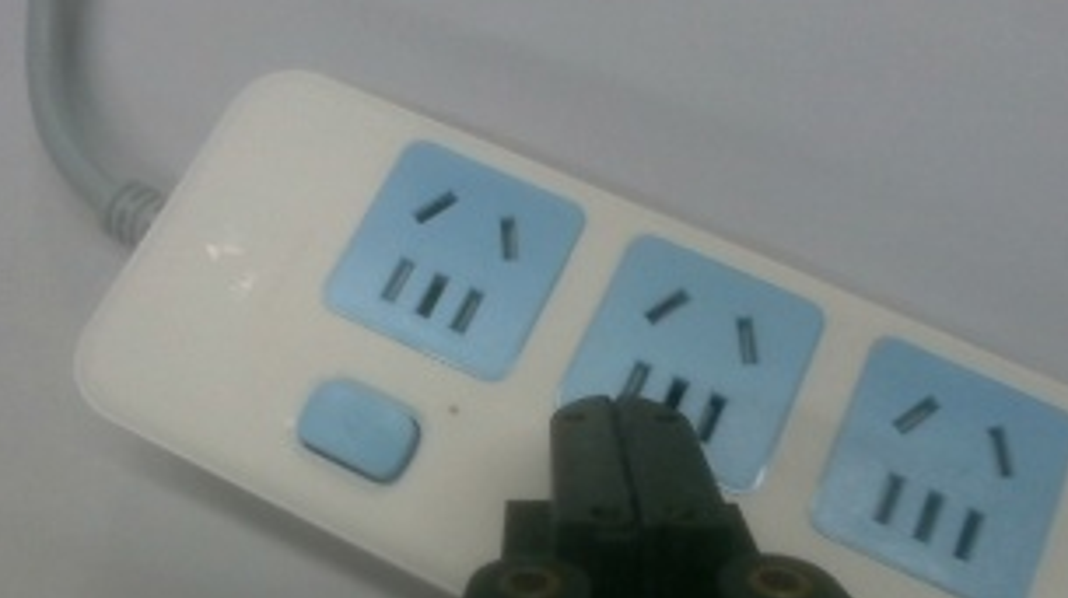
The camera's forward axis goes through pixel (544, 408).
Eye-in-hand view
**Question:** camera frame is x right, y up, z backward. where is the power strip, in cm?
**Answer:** (-2.5, 1.9, -12.3)

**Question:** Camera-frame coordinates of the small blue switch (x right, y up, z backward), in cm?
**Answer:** (-2.9, -0.2, -11.7)

